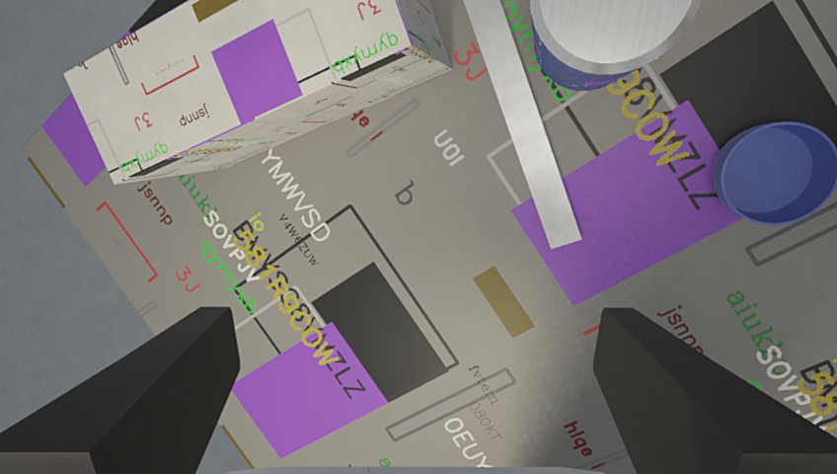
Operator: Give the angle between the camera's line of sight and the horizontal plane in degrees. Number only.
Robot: 71
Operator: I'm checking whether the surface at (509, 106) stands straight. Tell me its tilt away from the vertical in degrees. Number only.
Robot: 90
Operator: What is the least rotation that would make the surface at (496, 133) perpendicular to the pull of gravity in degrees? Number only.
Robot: 0
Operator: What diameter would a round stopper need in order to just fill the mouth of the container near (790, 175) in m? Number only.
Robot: 0.056
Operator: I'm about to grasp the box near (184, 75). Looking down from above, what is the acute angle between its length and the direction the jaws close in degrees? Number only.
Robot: 21
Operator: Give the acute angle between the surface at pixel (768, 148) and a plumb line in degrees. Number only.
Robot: 90
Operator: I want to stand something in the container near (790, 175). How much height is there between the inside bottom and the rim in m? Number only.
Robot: 0.022
